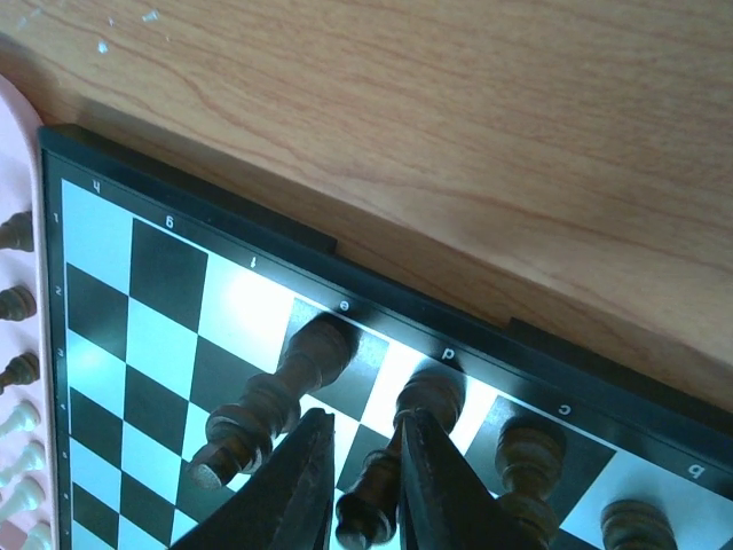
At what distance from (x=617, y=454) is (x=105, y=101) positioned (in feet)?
0.634

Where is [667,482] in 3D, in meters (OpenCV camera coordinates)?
(0.074, 0.051, 0.109)

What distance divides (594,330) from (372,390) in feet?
0.210

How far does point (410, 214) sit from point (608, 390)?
0.223ft

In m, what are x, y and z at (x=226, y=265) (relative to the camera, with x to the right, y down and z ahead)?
(-0.044, -0.003, 0.139)

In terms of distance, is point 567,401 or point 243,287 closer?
point 567,401

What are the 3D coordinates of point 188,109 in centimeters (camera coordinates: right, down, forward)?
(-5.8, -5.3, 14.5)

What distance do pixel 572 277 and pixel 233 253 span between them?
0.317ft

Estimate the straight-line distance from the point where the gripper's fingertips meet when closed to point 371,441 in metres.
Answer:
0.048

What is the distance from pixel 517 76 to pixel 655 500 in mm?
111

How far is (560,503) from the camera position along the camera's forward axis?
0.122 meters

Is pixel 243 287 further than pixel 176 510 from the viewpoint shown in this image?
No

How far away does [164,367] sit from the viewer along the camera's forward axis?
16.6cm

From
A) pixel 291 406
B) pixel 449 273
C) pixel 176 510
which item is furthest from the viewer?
pixel 176 510

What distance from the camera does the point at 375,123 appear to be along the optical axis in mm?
124

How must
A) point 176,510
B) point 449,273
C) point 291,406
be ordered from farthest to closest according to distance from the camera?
point 176,510 > point 449,273 > point 291,406

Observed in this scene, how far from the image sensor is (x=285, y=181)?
140 mm

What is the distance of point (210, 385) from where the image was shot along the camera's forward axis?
0.160 meters

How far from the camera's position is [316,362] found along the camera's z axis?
0.397 feet

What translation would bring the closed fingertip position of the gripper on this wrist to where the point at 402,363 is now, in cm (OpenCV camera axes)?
(0.9, -0.9, 3.1)

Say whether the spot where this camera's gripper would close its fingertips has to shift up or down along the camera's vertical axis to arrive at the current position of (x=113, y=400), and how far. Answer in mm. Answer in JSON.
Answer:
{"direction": "down", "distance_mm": 19}

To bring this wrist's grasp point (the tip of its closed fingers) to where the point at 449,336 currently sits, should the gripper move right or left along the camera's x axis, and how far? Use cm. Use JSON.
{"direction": "right", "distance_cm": 2.1}

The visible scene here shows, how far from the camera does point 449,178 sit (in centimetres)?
12.1

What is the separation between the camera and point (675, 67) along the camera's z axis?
0.095 metres

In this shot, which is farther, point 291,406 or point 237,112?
point 237,112

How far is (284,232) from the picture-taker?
13.2 cm

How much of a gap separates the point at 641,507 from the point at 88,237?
0.622 feet
